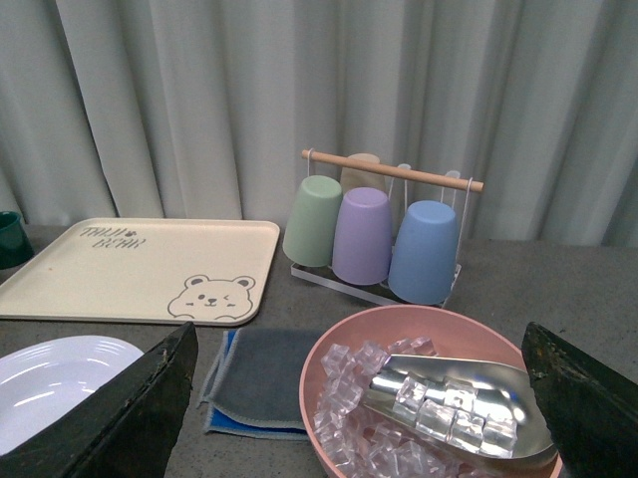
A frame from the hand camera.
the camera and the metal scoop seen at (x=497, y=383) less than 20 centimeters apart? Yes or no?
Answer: No
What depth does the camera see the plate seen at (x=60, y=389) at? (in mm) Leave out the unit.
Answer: 417
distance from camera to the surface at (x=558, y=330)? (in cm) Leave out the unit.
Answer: 51.0
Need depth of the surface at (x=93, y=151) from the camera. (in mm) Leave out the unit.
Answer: 673
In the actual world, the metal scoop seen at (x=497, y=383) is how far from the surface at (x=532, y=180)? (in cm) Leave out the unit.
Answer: 46.8
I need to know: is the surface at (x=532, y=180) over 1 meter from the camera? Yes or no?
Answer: No
